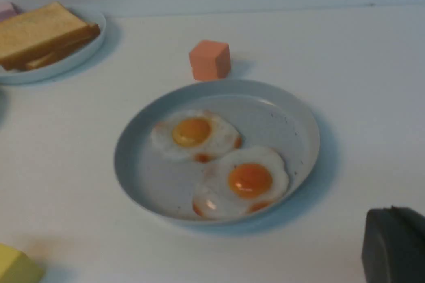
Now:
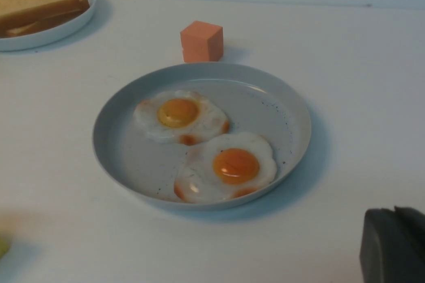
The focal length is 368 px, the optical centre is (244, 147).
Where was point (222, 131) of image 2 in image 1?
[234, 146]
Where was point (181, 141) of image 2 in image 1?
[196, 159]
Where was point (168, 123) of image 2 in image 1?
[183, 143]
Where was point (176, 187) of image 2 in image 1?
[194, 204]
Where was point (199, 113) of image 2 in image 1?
[211, 131]
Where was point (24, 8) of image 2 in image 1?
[40, 41]
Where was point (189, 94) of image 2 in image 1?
[201, 113]
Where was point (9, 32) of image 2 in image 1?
[28, 65]
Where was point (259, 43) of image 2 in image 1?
[264, 55]
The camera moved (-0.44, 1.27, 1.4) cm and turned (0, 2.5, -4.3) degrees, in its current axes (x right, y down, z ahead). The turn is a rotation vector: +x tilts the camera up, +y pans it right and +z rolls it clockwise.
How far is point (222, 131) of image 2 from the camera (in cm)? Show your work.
In image 1: (234, 146)
Lens distortion: small
Corrected for the turn = (234, 146) rotated by (0, -2.5, 4.3) degrees = (218, 145)
Disparity in y = 145 − 131 = 14 px
Pixels from centre = 145 − 147 = -2 px
Depth = (focal length × move down − pixels from centre × move ahead) ÷ disparity = (368 × 1.27 − (-2) × 1.4) ÷ 14 = (467.36 − (-2.8)) ÷ 14 = 470.16 ÷ 14 = 33.6 cm
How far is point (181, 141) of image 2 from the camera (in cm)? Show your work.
In image 1: (196, 159)
Lens distortion: small
Corrected for the turn = (196, 159) rotated by (0, -2.5, 4.3) degrees = (179, 155)
Disparity in y = 155 − 141 = 14 px
Pixels from centre = 155 − 147 = 8 px
Depth = (focal length × move down − pixels from centre × move ahead) ÷ disparity = (368 × 1.27 − 8 × 1.4) ÷ 14 = (467.36 − 11.2) ÷ 14 = 456.16 ÷ 14 = 32.6 cm
